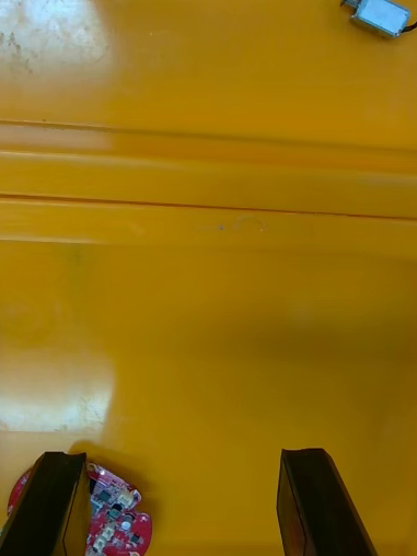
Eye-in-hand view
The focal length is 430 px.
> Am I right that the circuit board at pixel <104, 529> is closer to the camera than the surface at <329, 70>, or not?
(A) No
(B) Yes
A
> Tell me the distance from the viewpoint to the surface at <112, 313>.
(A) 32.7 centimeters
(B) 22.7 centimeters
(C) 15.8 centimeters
B
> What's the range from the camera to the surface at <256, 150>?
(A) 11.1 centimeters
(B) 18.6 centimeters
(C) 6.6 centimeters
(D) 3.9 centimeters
B
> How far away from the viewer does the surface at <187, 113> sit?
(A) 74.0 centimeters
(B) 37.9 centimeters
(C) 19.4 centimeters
C
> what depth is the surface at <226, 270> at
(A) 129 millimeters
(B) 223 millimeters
B
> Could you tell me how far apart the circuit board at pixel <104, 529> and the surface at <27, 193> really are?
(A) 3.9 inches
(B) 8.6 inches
B
